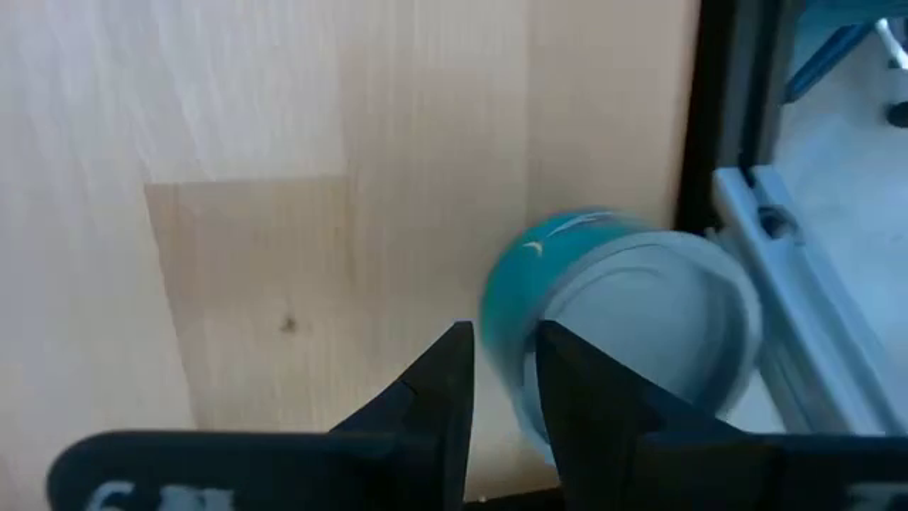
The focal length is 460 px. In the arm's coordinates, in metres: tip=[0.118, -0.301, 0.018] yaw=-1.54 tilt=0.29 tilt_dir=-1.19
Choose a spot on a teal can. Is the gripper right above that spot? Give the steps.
Teal can: at (623, 334)
Spot straight below the gripper: (469, 305)
Error right in the picture ≈ 0.036 m
Error up in the picture ≈ -0.004 m
Picture right, in the arm's axes = (cos(yaw), sin(yaw)) = (cos(-1.54), sin(-1.54)) = (0.031, -1.000)
Picture up, in the arm's axes = (-sin(yaw), cos(yaw)) = (1.000, 0.031)
Move = error right × picture right + error up × picture up = 0.036 × (0.031, -1.000) + (-0.004) × (1.000, 0.031) = (-0.003, -0.036) m
Target = tip + move = (0.118, -0.301) + (-0.003, -0.036) = (0.115, -0.337) m
Distance to move = √((-0.003)² + (-0.036)²) = 0.036 m
Lined up (within 0.02 m)? 0.036 ≥ 0.02, so no
